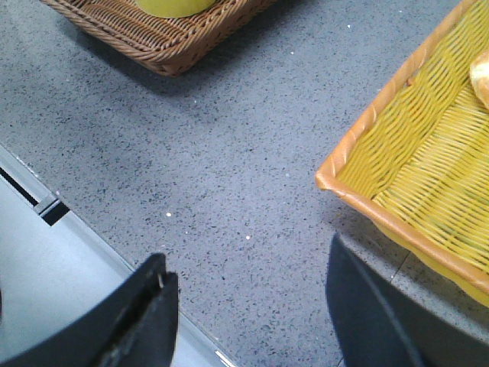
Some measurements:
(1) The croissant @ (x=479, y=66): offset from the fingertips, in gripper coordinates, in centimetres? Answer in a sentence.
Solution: The fingertips will meet the croissant @ (x=479, y=66) after a gripper-frame move of 21.8 cm right, 4.1 cm up and 27.4 cm forward.
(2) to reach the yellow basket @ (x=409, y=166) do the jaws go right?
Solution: Yep
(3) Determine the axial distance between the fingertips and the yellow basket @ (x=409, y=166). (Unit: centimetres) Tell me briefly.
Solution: Still 21.7 cm.
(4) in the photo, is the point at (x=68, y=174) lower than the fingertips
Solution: Nope.
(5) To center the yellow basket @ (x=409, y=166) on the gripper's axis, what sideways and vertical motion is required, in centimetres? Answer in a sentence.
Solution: The gripper should go 14.3 cm right and 3.9 cm down.
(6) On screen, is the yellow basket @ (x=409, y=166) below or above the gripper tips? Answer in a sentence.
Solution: In the frame, the yellow basket @ (x=409, y=166) is above the gripper tips.
